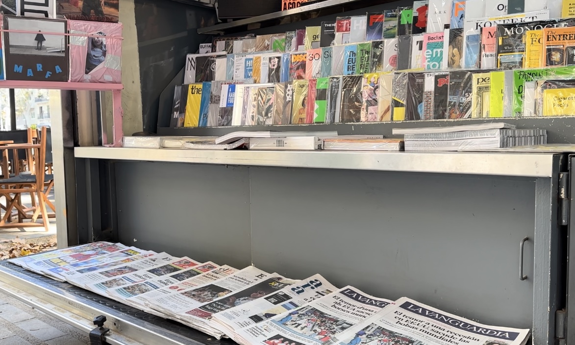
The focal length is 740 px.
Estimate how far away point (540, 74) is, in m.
2.539
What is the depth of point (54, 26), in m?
2.968
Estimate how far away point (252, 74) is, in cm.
338.1
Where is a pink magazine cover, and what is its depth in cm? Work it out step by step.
Location: (95, 52)
Edge pixels: (90, 21), (100, 82)
Span in the image = √((100 - 90)² + (82 - 21)²) = 62 px
Physical span ≈ 26.1 cm
Depth = focal length · physical span / span in the image = 740 · 26.1 / 62 = 311.5 cm
